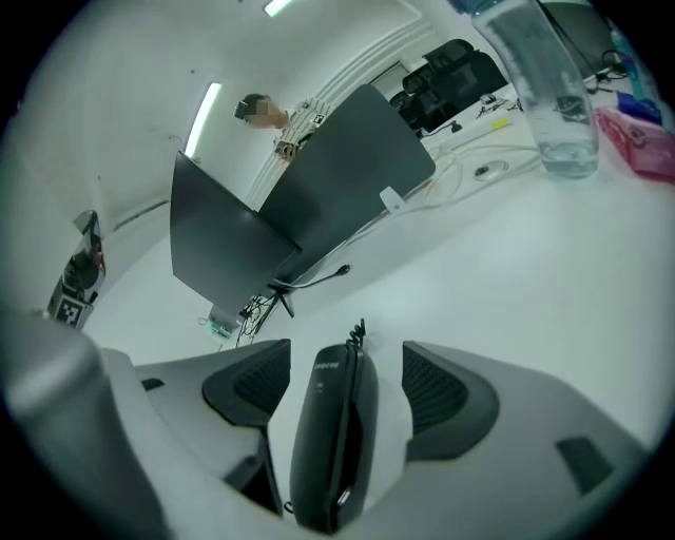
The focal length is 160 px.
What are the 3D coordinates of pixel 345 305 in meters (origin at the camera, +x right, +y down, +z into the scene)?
(0.008, 0.072, 0.288)

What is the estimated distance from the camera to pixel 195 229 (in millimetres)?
336

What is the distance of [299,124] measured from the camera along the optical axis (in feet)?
2.501

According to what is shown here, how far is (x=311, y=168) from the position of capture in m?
0.328

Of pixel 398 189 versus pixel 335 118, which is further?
pixel 398 189

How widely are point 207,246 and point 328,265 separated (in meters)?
0.360

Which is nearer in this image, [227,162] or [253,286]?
[253,286]

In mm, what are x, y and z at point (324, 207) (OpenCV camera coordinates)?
(-43, -152, 393)

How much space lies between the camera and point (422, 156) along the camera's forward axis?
27.8 centimetres

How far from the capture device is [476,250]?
156 mm

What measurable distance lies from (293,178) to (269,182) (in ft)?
11.681

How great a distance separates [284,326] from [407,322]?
370 millimetres

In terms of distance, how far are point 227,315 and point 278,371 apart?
1.359m

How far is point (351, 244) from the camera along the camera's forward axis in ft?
1.453

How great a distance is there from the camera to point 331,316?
0.297 meters

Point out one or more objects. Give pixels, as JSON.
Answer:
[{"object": "water bottle", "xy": [543, 84]}, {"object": "handset", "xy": [331, 444]}]

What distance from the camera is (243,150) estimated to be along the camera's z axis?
2637 mm

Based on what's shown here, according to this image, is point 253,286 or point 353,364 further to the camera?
point 253,286
